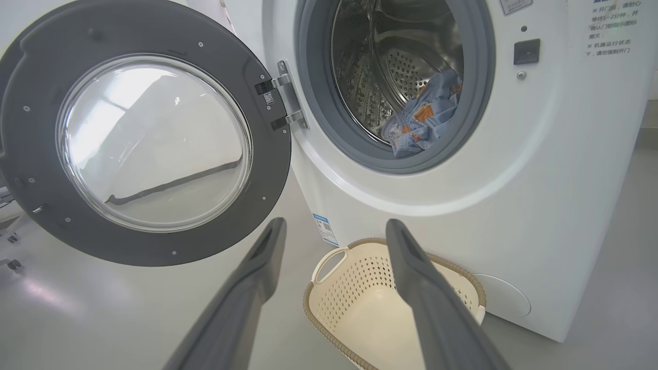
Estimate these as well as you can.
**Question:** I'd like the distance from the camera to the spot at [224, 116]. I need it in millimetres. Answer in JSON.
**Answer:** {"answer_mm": 462}

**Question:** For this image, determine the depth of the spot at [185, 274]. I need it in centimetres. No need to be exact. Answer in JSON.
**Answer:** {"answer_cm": 95}

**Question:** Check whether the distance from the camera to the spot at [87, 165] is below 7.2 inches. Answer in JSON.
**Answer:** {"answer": false}

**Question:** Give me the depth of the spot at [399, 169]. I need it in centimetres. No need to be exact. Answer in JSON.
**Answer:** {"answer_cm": 45}

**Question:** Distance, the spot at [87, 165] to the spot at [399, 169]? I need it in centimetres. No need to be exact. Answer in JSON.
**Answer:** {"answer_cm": 51}

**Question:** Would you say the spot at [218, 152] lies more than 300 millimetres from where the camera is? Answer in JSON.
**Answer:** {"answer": true}

